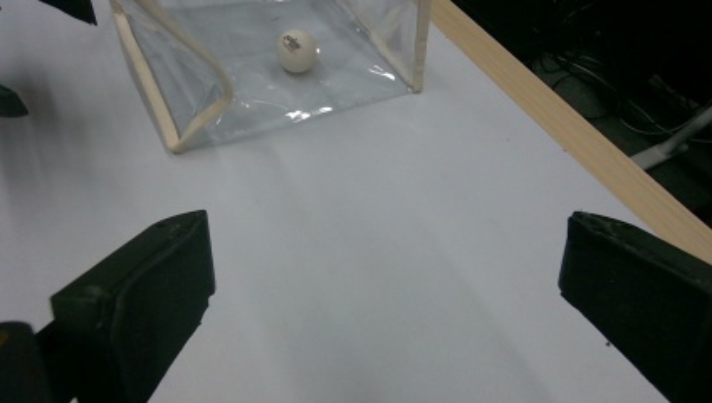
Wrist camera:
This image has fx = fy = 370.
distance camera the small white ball 36.2 cm
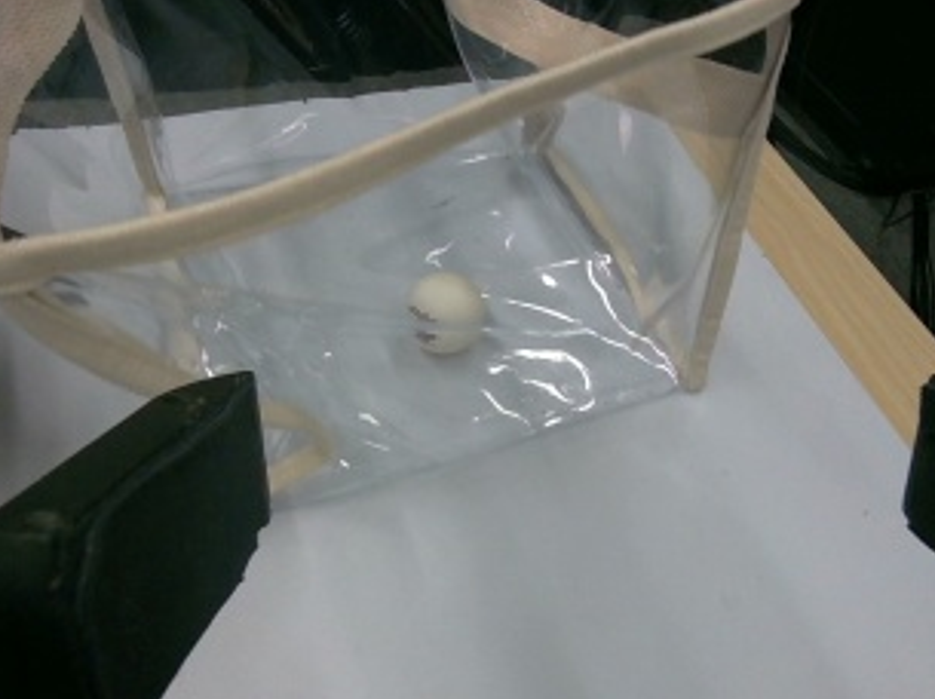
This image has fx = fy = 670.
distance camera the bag 38.4 cm
